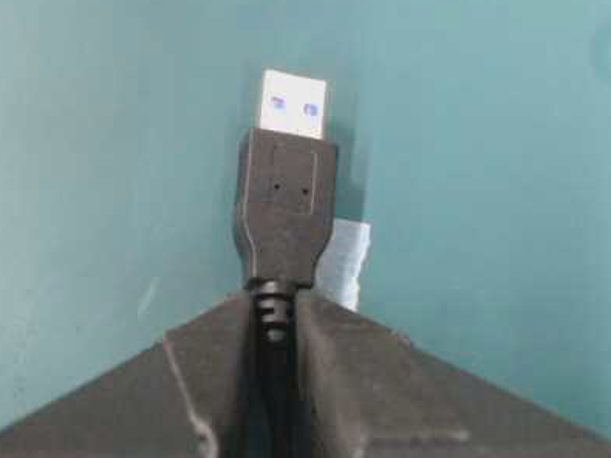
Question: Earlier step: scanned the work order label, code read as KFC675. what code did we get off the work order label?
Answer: KFC675

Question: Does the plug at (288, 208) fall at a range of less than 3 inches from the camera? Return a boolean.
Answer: false

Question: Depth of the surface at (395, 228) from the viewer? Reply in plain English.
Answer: 6.5 inches or so.

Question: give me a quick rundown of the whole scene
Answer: A black USB cable with a silver metal connector lies over a plain teal surface, its tip pointing toward the top of the view. Two dark gripper fingers come in from the bottom on either side of the cable. A small pale strip sits just to the right of the plug's lower end.

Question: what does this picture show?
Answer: A close-up of a black USB cable end between two dark gripper fingers, against a teal surface.

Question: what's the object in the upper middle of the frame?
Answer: It's a USB plug with a black molded body and a silver metal end.

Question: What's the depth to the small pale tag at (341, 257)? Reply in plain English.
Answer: About 6.3 inches.

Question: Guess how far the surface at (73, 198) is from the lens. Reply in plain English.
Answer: About 6.3 inches.

